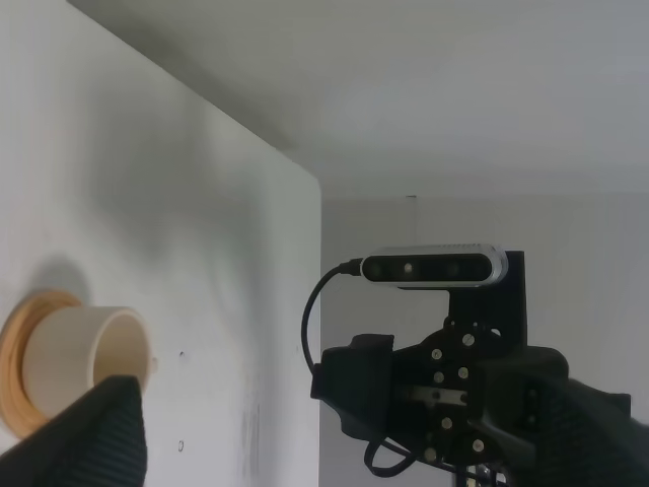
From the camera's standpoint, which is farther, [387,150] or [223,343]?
[387,150]

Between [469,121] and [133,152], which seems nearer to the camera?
[133,152]

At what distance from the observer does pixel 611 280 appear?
887mm

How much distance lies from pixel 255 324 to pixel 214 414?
9.5cm

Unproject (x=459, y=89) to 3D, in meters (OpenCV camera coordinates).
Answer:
(0.123, -0.134, 0.553)

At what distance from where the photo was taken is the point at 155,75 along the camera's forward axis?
0.376m

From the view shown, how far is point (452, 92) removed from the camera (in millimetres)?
557

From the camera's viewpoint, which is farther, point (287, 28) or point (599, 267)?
point (599, 267)

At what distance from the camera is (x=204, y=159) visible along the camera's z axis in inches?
17.20

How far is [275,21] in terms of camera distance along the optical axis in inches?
16.84

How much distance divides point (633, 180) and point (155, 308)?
0.723 m

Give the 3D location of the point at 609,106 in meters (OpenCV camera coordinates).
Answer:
(0.275, -0.128, 0.595)

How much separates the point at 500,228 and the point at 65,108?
0.736 meters

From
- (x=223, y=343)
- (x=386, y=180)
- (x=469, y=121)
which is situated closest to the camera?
(x=223, y=343)

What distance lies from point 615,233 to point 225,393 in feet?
2.166

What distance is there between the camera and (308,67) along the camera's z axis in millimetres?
499

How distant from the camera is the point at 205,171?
43.8 centimetres

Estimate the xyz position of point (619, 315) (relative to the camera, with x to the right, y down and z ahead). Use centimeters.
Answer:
(42.1, 10.6, 88.2)

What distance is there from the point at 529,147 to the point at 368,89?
0.259 meters

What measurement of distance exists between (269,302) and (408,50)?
24.8cm

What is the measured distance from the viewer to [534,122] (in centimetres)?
63.4

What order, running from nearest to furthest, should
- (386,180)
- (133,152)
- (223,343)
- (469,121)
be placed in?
(133,152), (223,343), (469,121), (386,180)

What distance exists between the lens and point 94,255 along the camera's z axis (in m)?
0.313
